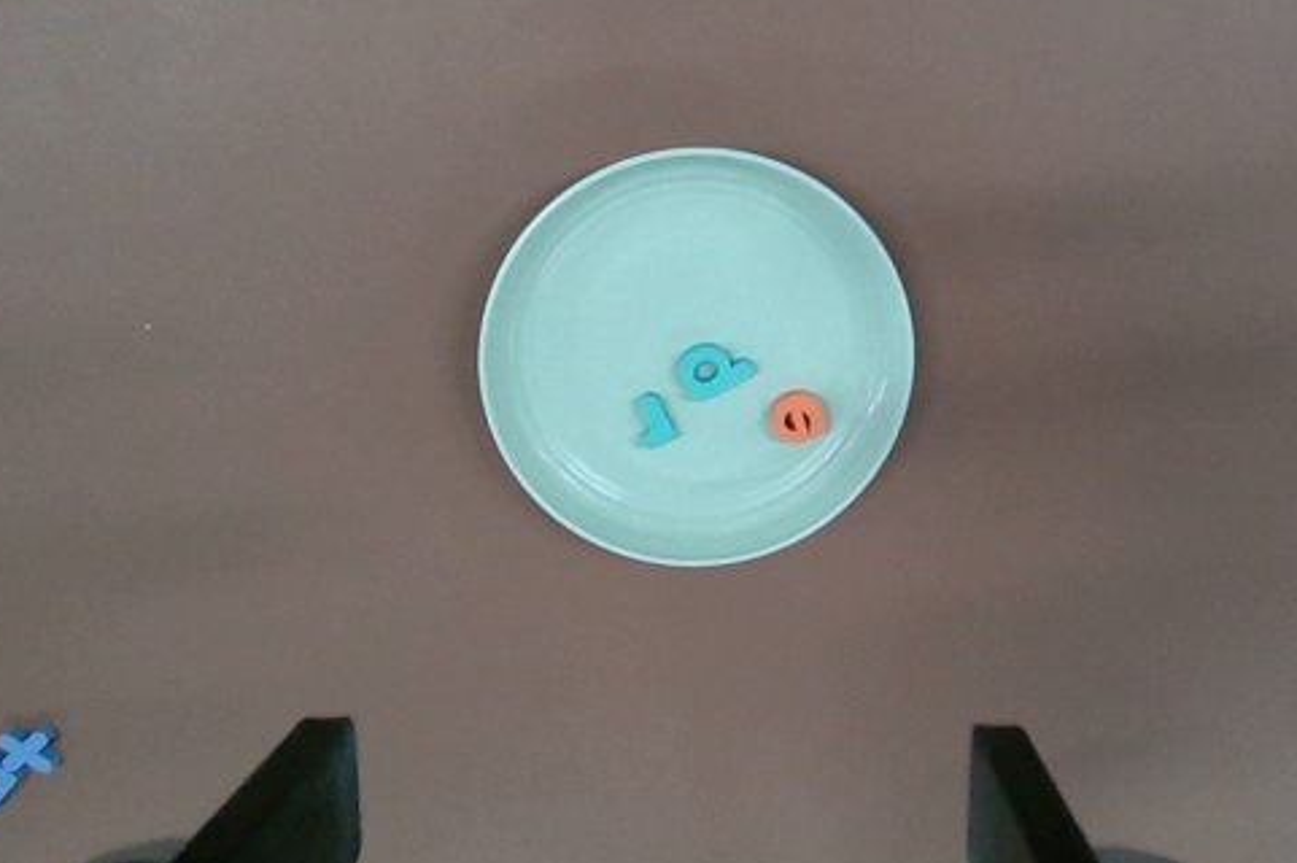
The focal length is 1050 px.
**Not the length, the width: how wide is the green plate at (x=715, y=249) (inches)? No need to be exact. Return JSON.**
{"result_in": 8}

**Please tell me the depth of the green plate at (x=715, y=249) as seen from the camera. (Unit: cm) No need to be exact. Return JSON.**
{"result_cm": 48}

